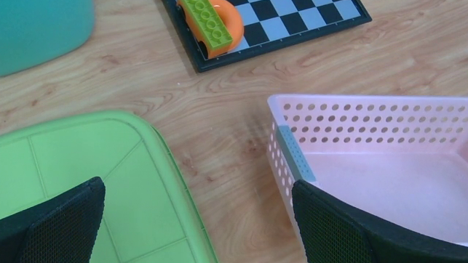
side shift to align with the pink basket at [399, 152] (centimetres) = right 26
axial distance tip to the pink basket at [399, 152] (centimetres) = 18
